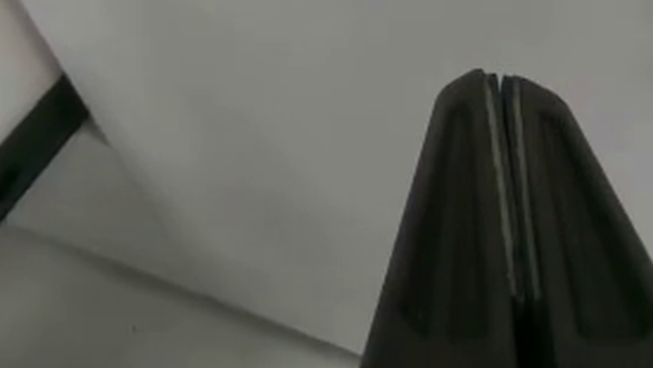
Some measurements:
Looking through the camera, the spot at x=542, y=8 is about 9 in away.
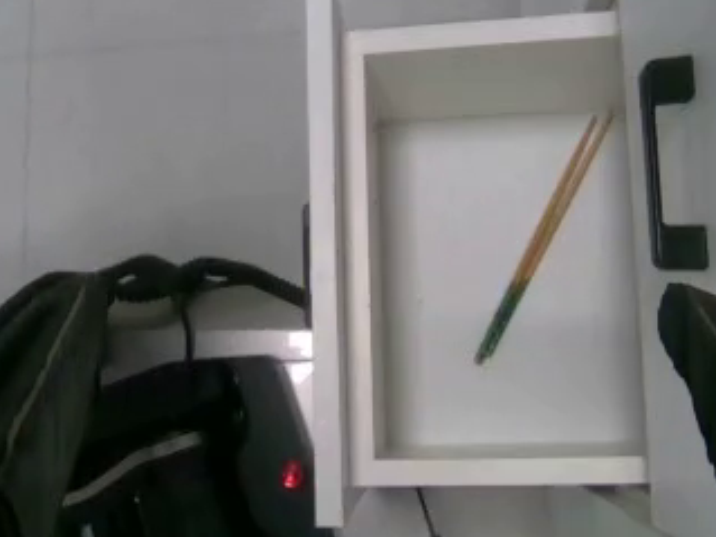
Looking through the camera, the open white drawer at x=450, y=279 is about 25 in away.
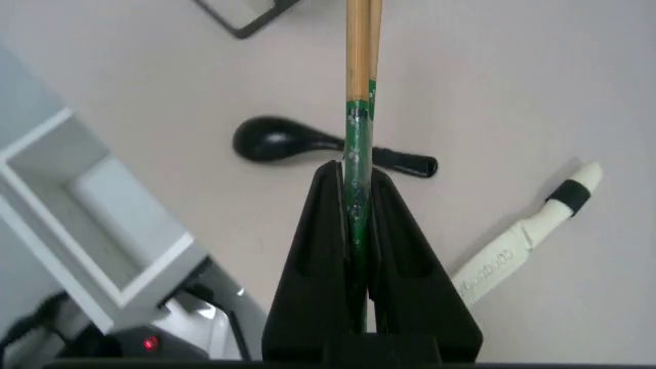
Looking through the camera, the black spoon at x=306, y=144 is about 11 in away.
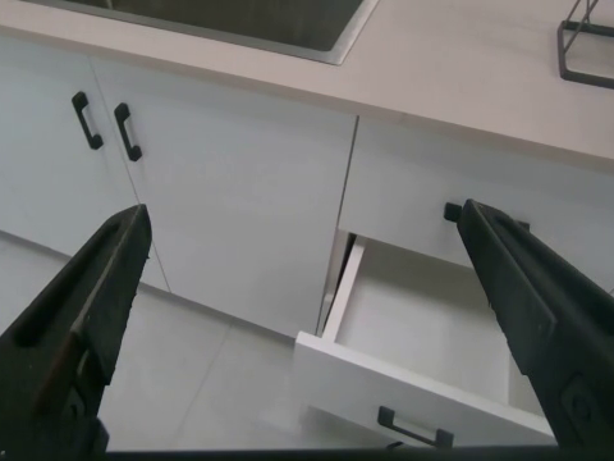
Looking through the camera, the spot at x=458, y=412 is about 20 in away.
